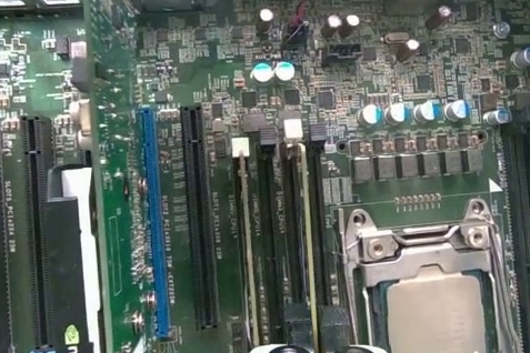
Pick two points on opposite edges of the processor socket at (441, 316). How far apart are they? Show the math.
Physical size ≈ 4.4 cm
Edges: (387, 321), (485, 313)
Size in pixels = √((485 - 387)² + (321 - 313)²) = 98 px
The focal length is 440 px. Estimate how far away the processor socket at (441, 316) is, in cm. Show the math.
Distance from the camera = focal length · physical size / size in pixels = 440 · 4.4 / 98 = 19.8 cm
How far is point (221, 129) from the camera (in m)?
0.186
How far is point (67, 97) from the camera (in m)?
0.180
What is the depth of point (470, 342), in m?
0.190
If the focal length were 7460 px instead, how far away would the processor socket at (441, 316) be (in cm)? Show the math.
Distance from the camera = focal length · physical size / size in pixels = 7460 · 4.4 / 98 = 334.9 cm
